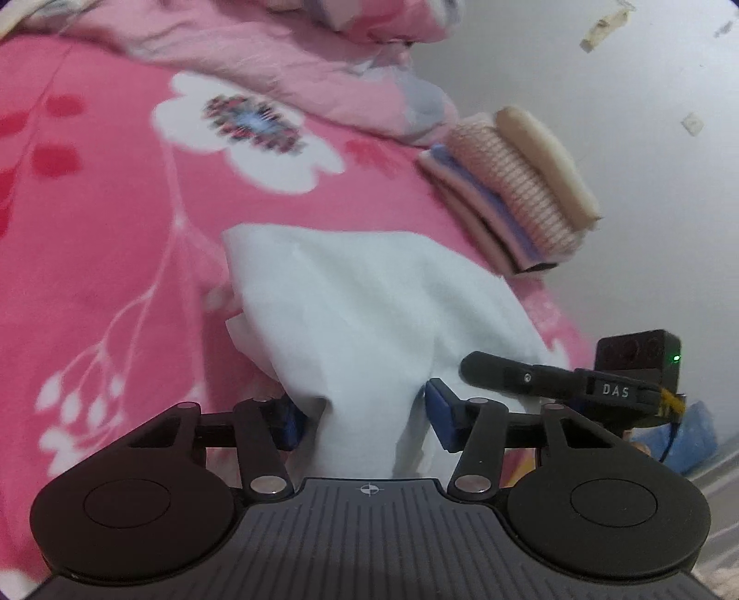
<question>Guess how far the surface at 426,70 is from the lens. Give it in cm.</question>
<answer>~160.0 centimeters</answer>
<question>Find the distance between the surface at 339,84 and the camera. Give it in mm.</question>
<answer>~483 millimeters</answer>
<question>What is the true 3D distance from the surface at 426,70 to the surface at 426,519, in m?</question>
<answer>~2.064 meters</answer>
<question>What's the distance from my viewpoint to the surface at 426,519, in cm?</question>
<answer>~5.4 centimeters</answer>
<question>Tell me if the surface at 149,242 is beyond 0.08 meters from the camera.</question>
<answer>Yes</answer>
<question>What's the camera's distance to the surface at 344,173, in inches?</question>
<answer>~15.9 inches</answer>
